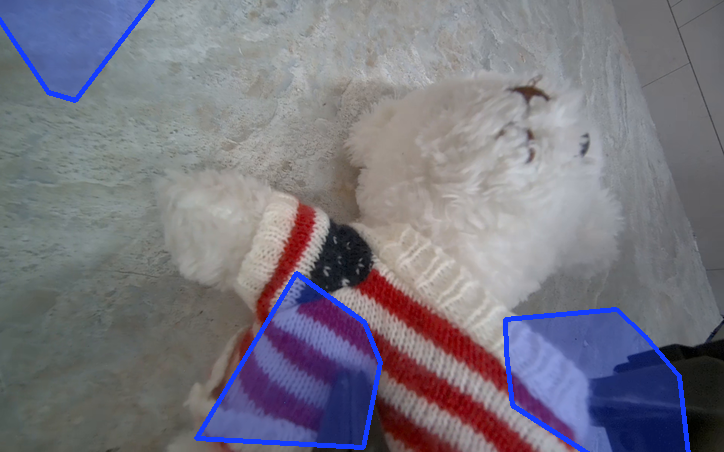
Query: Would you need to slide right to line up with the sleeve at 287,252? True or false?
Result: False.
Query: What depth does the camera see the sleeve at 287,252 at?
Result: 8.9 cm.
